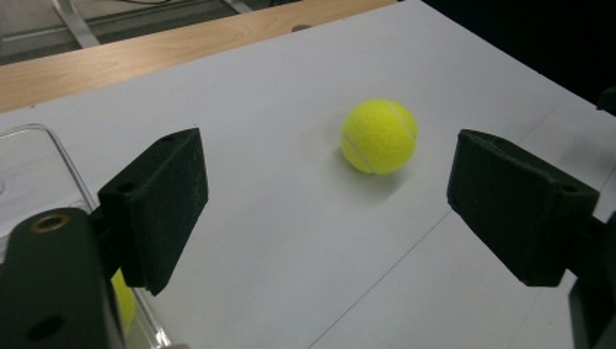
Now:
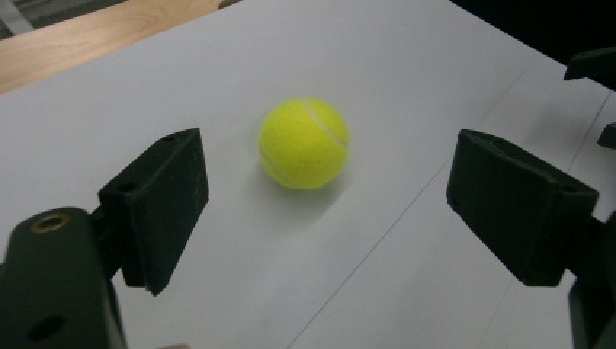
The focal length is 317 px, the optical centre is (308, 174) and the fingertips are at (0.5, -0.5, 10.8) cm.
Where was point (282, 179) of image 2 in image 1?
[361, 162]
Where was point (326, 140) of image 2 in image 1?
[403, 130]
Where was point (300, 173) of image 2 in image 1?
[379, 156]
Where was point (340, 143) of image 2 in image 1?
[412, 136]
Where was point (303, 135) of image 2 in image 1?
[385, 124]
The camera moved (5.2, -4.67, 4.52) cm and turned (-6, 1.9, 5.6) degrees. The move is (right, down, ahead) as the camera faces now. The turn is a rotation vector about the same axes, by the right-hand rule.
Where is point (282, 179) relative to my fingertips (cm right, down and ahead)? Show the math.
Same point in image 1: (361, 162)
Lens distortion: small
With the camera's turn undone = (361, 162) rotated by (6, -1.9, -5.6) degrees = (348, 124)
Shift in x = 348 − 282 = 66 px
Pixels from centre = 348 − 308 = 40 px
Depth = (focal length × move right − pixels from centre × move ahead) ÷ shift = (317 × 5.2 − 40 × 4.52) ÷ 66 = (1648.4 − 180.8) ÷ 66 = 1467.6 ÷ 66 = 22.2 cm
Right of the camera = (x − centre x) × depth ÷ focal length = (282 − 308) × 22.2 ÷ 317 = -1.8 cm
Down from the camera = (y − centre y) × depth ÷ focal length = (179 − 174) × 22.2 ÷ 317 = 0.4 cm
From the fingertips = (right, down, depth) − fingertips = (-1.8, 0.4, 22.2) − (0.5, -0.5, 10.8) = (-2.3, 0.9, 11.4) cm
Between the fingers? no
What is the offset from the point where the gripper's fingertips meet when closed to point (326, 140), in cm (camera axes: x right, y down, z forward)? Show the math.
Same point in image 1: (403, 130)
Lens distortion: small
With the camera's turn undone = (403, 130) rotated by (6, -1.9, -5.6) degrees = (387, 87)
Shift in x = 387 − 326 = 61 px
Pixels from centre = 387 − 308 = 79 px
Depth = (focal length × move right − pixels from centre × move ahead) ÷ shift = (317 × 5.2 − 79 × 4.52) ÷ 61 = (1648.4 − 357.08) ÷ 61 = 1291.32 ÷ 61 = 21.2 cm
Right of the camera = (x − centre x) × depth ÷ focal length = (326 − 308) × 21.2 ÷ 317 = 1.2 cm
Down from the camera = (y − centre y) × depth ÷ focal length = (140 − 174) × 21.2 ÷ 317 = -2.3 cm
From the fingertips = (right, down, depth) − fingertips = (1.2, -2.3, 21.2) − (0.5, -0.5, 10.8) = (0.7, -1.8, 10.4) cm
Between the fingers? no
